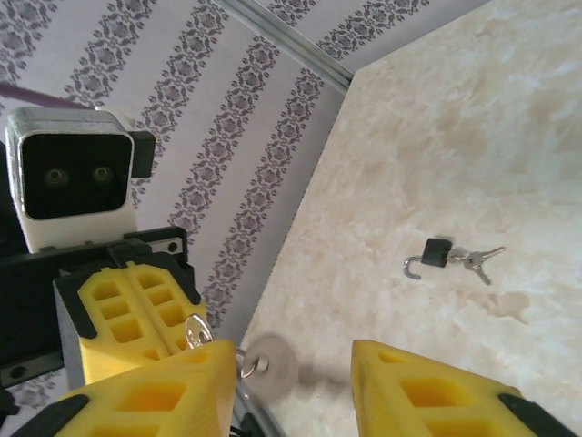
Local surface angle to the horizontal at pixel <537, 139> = 0 degrees
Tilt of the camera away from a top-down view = 66 degrees
